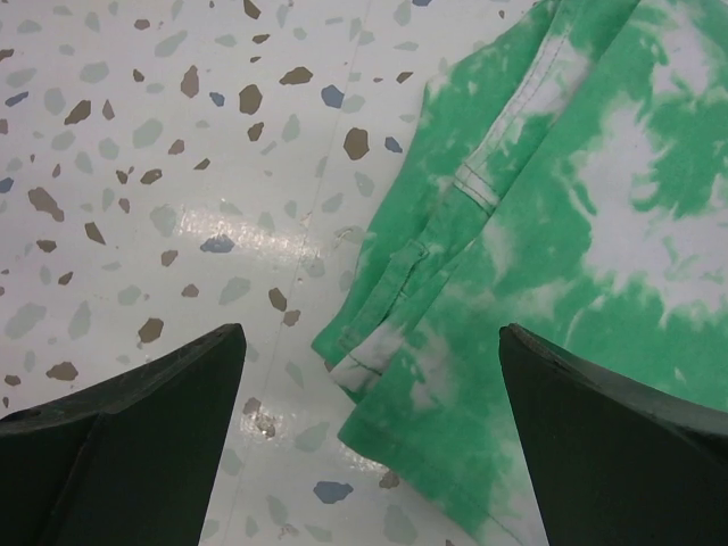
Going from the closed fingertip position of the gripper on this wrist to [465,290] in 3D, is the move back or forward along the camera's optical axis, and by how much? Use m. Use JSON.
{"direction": "forward", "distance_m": 0.046}

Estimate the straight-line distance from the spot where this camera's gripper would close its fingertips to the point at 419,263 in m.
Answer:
0.06

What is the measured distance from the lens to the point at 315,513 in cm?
22.6

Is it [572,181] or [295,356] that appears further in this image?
[295,356]

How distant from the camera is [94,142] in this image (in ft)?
0.89

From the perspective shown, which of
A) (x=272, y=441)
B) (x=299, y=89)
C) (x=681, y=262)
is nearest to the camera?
(x=681, y=262)

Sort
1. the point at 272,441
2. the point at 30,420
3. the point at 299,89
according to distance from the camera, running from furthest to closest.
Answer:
the point at 299,89 → the point at 272,441 → the point at 30,420

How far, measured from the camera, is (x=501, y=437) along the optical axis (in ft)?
0.65

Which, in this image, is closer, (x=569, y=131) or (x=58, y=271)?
(x=569, y=131)

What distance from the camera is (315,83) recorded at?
0.855ft

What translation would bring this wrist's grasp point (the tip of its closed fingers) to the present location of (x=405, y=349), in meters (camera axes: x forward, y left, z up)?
(0.051, -0.016, -0.013)

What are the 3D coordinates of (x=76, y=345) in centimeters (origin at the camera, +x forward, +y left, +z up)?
(25.4, 17.0, -3.7)

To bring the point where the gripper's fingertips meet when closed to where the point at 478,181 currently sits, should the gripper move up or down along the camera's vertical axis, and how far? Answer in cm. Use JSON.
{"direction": "up", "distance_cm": 6.2}

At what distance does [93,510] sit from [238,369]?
0.241 feet

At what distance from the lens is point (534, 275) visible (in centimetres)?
19.6

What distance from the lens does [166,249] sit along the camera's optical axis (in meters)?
0.26

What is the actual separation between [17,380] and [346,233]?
0.21m

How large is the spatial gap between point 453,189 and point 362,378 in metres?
0.10

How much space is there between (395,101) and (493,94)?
0.192 feet

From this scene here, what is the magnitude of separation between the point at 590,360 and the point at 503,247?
0.06 m

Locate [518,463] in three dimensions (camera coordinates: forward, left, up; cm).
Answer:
(19.6, -6.4, -8.1)

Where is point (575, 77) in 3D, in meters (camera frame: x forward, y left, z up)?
(0.202, -0.092, 0.092)

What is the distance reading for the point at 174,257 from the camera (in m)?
0.26

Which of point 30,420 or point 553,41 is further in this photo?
point 553,41

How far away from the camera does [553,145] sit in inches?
7.69

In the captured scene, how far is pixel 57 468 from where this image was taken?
0.205 feet

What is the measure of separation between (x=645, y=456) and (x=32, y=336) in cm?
30.6
